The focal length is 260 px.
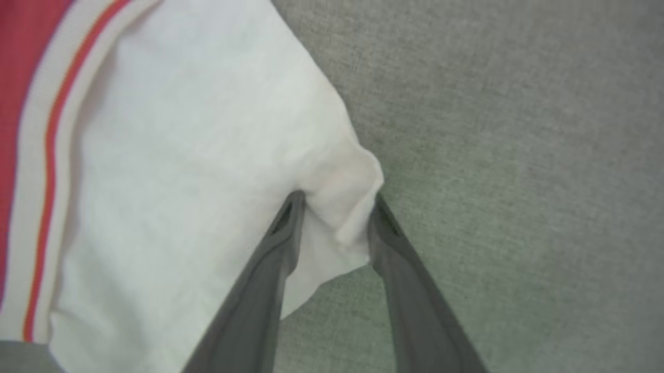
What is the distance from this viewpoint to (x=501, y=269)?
10.2cm

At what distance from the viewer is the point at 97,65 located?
0.282 feet

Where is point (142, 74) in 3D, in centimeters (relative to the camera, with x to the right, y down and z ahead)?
(-6.7, -3.9, 8.9)

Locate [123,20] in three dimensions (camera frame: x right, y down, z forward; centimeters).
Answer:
(-7.1, -5.6, 8.4)

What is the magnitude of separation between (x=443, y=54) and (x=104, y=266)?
15.6 centimetres

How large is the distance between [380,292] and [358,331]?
0.02 metres

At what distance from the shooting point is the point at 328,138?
9.3cm

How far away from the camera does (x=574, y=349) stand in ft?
0.35

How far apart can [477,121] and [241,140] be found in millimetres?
88

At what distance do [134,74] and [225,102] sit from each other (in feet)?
0.11

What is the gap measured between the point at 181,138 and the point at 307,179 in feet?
0.16

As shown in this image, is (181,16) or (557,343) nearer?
(181,16)

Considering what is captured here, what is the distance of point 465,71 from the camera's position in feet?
0.30

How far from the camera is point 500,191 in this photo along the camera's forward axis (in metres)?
0.10

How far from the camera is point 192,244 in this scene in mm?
100

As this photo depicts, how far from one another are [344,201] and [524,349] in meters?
0.10

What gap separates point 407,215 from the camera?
98mm

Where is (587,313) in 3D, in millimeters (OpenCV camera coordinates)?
(116, 59, 106)

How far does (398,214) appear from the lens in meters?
0.10
